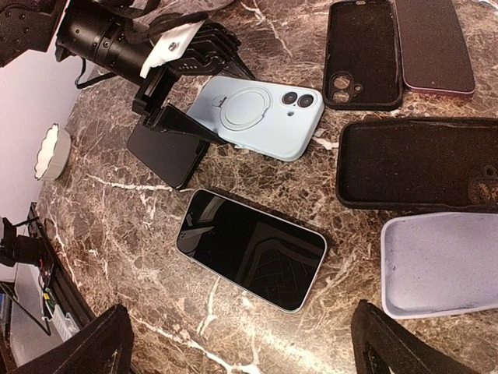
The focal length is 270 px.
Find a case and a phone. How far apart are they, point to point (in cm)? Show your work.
Case: pixel (362, 77), depth ~ 21.9 cm
Phone: pixel (261, 252), depth ~ 22.6 cm
Difference across the image ~ 18.6 cm
Depth difference = 22.6 - 21.9 = 0.7 cm
Straight-line distance = sqrt(difference across the image**2 + depth difference**2) = sqrt(18.6**2 + 0.7**2) = 18.6 cm
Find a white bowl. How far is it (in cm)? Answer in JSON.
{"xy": [52, 157], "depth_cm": 46.7}
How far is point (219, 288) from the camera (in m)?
0.244
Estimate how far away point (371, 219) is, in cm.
19.2
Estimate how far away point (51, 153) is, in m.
0.526
